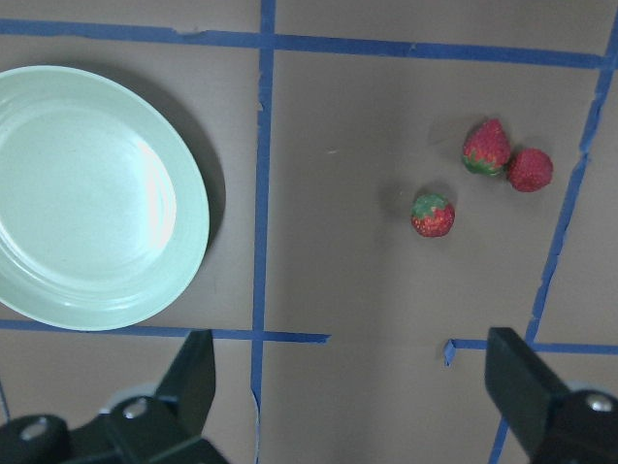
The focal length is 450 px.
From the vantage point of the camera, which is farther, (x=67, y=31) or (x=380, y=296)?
(x=380, y=296)

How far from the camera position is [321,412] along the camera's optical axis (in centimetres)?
42.6

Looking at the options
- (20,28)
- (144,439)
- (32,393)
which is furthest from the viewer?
(32,393)

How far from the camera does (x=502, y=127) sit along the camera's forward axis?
0.33m

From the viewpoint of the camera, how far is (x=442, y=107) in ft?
1.06

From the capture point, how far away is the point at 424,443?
0.44 m

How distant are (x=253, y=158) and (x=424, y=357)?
0.753 feet

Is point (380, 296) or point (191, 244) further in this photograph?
point (380, 296)

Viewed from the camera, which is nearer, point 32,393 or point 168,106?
point 168,106

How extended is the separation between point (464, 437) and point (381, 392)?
0.329 feet

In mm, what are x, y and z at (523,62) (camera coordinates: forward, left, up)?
(311, -149, 117)

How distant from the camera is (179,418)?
0.11 m

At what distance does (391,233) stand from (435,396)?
17.1cm

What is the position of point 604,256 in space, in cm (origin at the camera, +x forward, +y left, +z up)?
(36.6, -24.2, -2.0)

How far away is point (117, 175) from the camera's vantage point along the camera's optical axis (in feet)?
1.10

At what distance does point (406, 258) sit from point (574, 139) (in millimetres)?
153

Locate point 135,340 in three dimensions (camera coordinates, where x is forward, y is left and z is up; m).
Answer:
(0.396, 0.151, -0.094)

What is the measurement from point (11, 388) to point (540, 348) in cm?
48.1

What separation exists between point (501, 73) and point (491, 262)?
0.15 m

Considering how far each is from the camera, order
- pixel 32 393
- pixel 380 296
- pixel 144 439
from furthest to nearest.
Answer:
pixel 32 393
pixel 380 296
pixel 144 439

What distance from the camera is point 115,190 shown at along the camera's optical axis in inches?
13.33

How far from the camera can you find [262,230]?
1.173 feet

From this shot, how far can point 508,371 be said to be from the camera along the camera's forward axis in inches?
4.97
